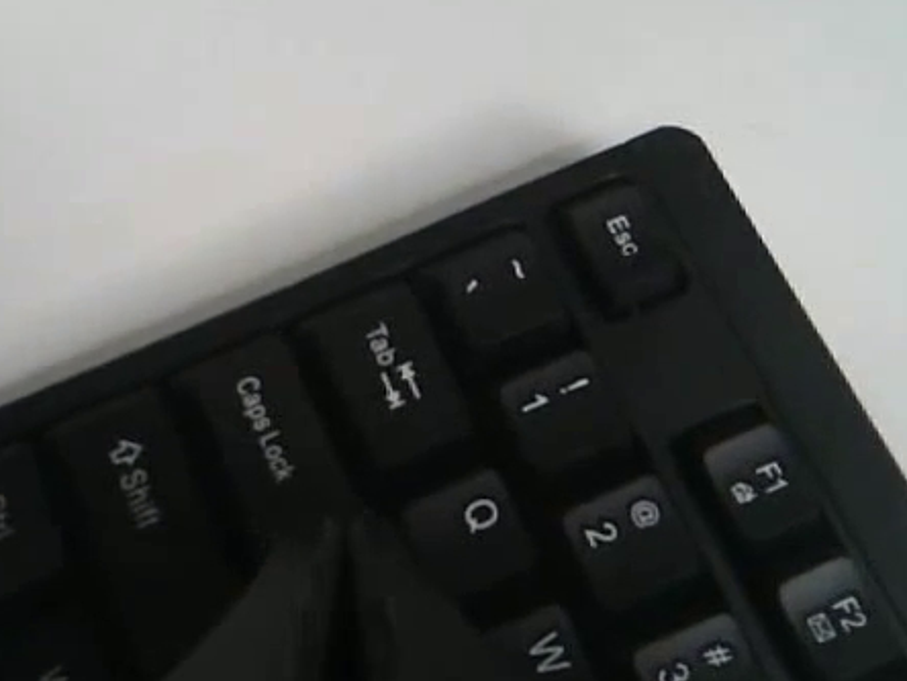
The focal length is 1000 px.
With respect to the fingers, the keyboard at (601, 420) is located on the right.
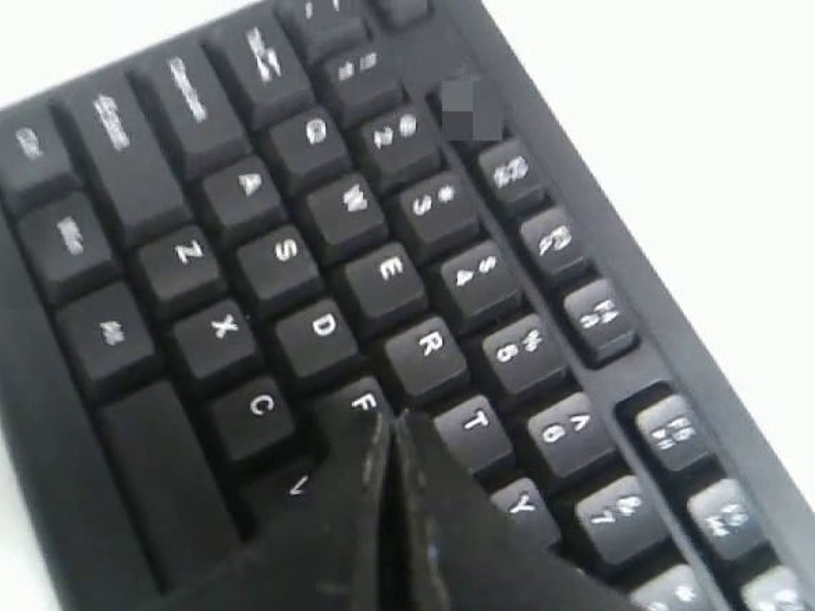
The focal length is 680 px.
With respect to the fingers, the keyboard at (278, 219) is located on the left.
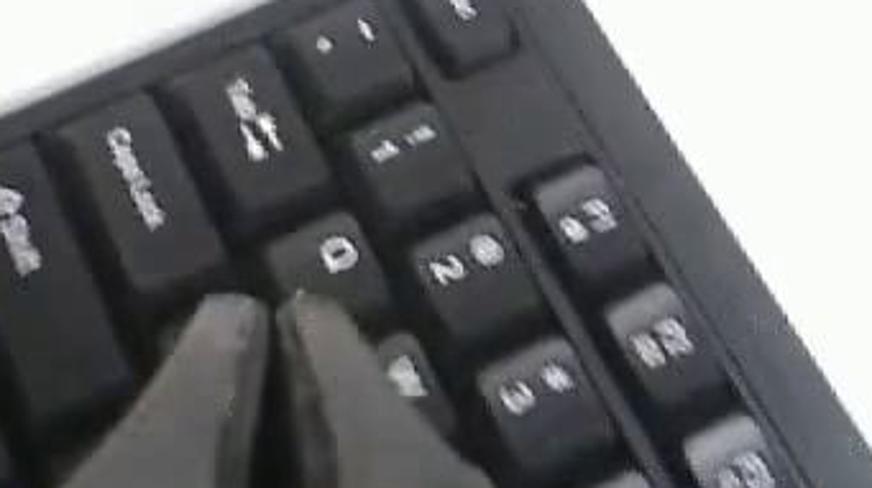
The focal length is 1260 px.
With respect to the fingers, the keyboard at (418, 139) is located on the right.
